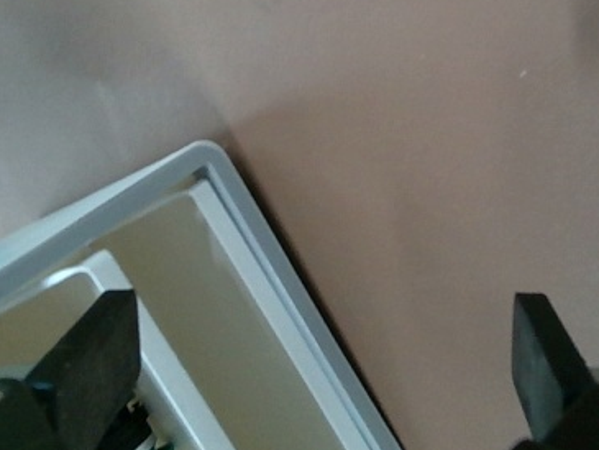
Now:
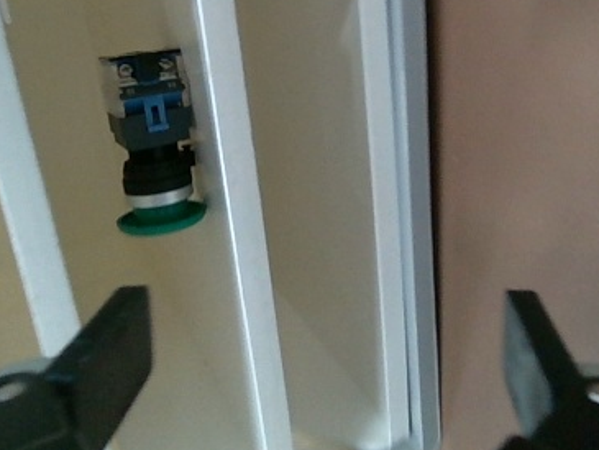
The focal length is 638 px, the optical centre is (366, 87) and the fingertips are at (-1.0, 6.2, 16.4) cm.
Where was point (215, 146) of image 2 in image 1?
[160, 392]
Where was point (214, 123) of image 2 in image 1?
[149, 370]
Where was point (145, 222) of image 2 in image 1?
out of view
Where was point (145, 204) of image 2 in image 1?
out of view
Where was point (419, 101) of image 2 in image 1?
[288, 272]
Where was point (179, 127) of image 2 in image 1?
[123, 392]
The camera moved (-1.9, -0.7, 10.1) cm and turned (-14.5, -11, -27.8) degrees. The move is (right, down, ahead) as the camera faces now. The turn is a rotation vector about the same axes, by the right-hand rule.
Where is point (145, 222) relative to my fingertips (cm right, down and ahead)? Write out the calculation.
Same point in image 1: out of view, so can't triangulate
Estimated depth: about 27.9 cm
Right of the camera = (x - centre x) * depth / focal length = (145 - 366) * 27.9 / 638 = -9.7 cm
Down from the camera = (y - centre y) * depth / focal length = (222 - 87) * 27.9 / 638 = 5.9 cm
Offset = (right, down, depth) - fingertips = (-9.7, 5.9, 27.9) - (-1.0, 6.2, 16.4) = (-8.7, -0.3, 11.5) cm
Between the fingers? no
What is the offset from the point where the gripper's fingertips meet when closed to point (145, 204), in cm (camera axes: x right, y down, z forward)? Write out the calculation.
Same point in image 1: out of view, so can't triangulate
Estimated depth: about 27.5 cm
Right of the camera = (x - centre x) * depth / focal length = (145 - 366) * 27.5 / 638 = -9.5 cm
Down from the camera = (y - centre y) * depth / focal length = (204 - 87) * 27.5 / 638 = 5.0 cm
Offset = (right, down, depth) - fingertips = (-9.5, 5.0, 27.5) - (-1.0, 6.2, 16.4) = (-8.5, -1.2, 11.1) cm
Between the fingers? no
